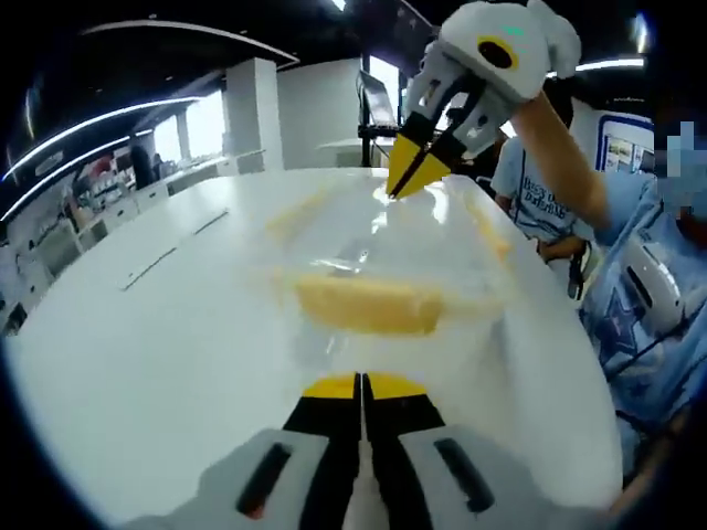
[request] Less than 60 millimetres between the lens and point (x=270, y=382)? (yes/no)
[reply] no
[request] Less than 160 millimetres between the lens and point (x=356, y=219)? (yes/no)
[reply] no
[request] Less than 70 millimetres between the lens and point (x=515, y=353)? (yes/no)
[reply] no
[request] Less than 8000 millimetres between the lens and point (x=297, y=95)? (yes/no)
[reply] yes
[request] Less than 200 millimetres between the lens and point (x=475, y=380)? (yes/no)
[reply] yes
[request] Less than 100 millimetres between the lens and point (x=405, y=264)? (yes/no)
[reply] no
